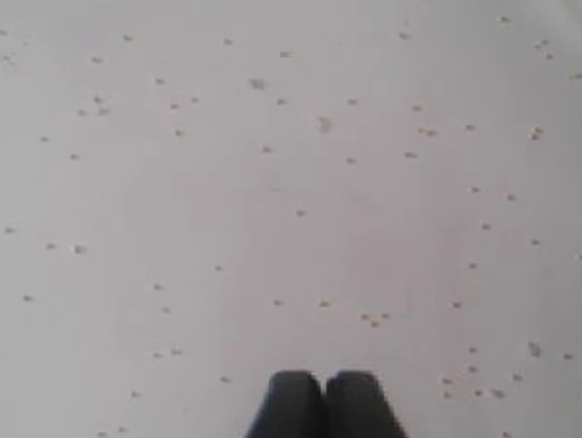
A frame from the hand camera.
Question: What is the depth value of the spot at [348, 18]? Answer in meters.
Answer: 0.281 m.

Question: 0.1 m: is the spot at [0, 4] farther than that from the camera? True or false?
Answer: True.

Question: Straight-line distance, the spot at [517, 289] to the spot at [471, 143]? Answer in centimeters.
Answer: 4.6 cm.

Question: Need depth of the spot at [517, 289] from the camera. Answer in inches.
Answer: 11.2 in.

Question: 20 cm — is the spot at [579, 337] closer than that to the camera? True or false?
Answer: False.

